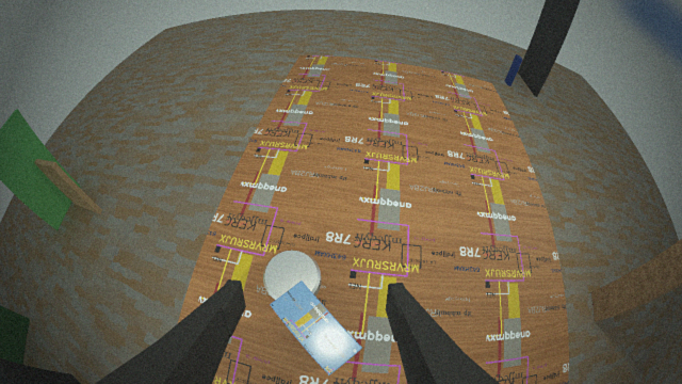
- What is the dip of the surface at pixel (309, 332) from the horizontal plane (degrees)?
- Around 0 degrees.
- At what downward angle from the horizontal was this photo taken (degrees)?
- Around 55 degrees.
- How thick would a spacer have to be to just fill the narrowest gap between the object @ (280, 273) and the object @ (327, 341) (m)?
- Around 0.006 m.
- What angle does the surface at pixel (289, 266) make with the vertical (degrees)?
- Around 90 degrees.
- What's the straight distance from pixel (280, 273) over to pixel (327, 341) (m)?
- Around 0.166 m.
